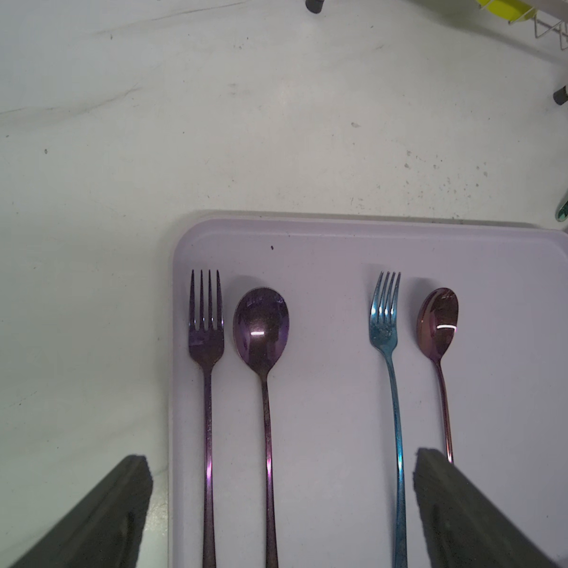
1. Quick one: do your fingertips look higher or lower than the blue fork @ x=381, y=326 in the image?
lower
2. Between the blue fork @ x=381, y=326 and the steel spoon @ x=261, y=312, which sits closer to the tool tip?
steel spoon
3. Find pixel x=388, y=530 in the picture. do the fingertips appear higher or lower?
higher
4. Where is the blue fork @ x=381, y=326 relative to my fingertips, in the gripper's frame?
3.8 inches right, 2.2 inches down, 5.8 inches forward
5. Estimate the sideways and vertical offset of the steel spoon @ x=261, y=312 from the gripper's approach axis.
0.1 inches right, 1.0 inches down
